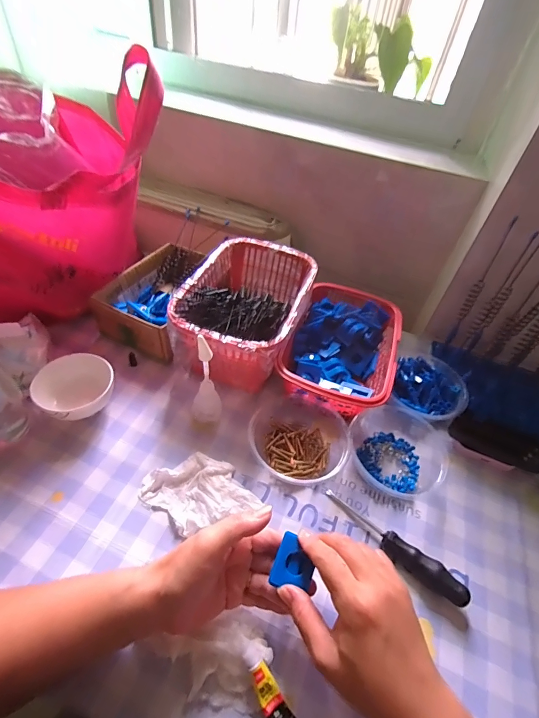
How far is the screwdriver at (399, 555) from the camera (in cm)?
37.2
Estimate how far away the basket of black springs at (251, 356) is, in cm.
52.2
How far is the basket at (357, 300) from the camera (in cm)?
51.0
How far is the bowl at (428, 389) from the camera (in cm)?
50.5
